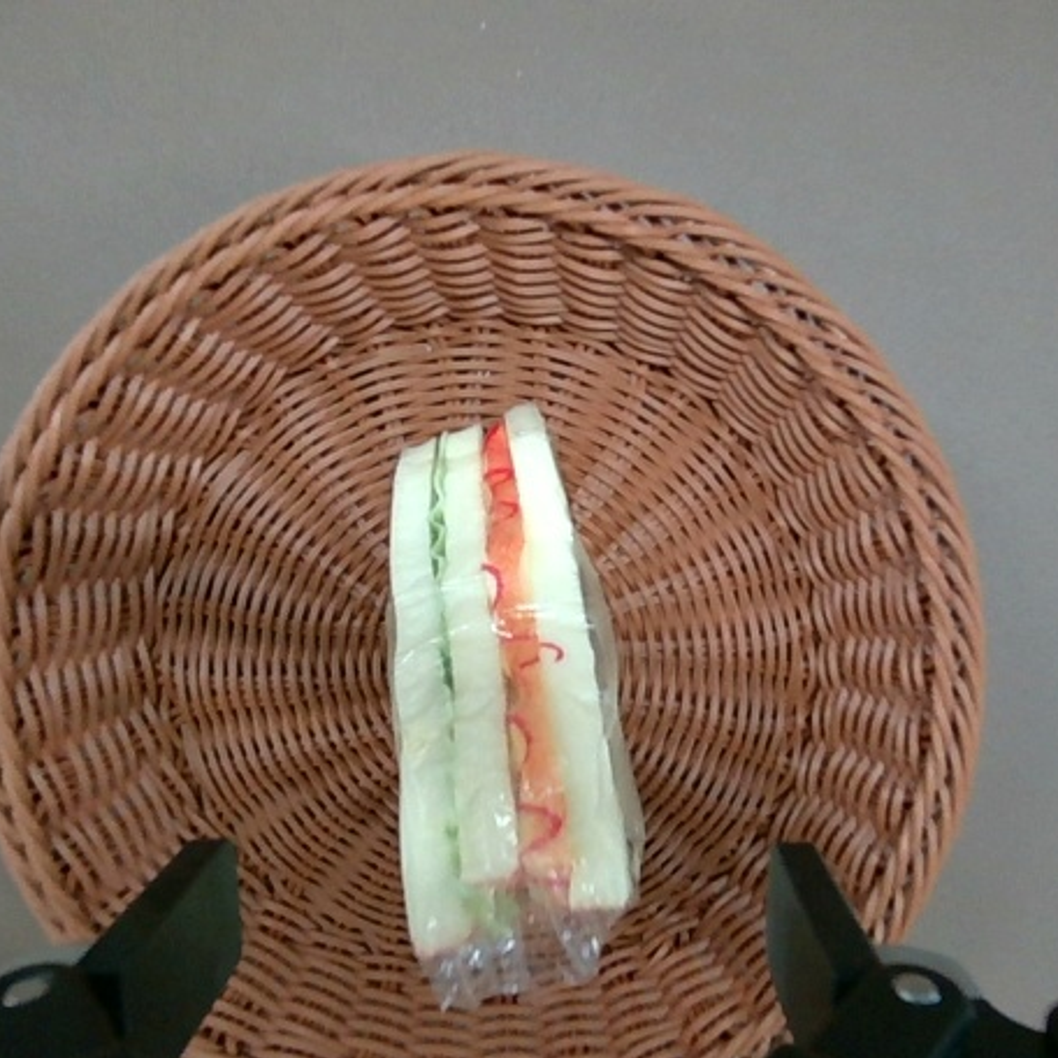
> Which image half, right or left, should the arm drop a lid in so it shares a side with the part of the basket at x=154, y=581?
left
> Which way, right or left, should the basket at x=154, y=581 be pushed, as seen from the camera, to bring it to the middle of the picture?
right
